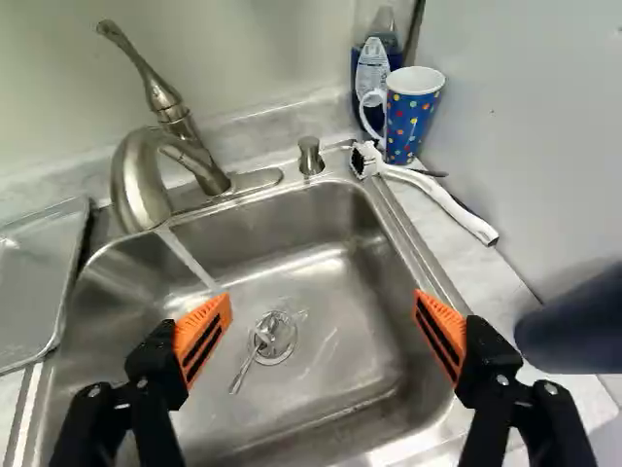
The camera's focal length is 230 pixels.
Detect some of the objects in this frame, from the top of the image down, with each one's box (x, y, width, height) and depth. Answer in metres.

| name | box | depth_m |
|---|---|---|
| blue dish soap bottle | [351, 6, 52, 125] | 0.368 |
| brushed metal faucet | [96, 19, 187, 214] | 0.206 |
| blue polka dot mug | [359, 66, 86, 98] | 0.344 |
| white dish brush | [350, 141, 149, 105] | 0.415 |
| stainless steel sink | [23, 151, 445, 315] | 0.442 |
| metal sink strainer | [248, 310, 49, 56] | 0.519 |

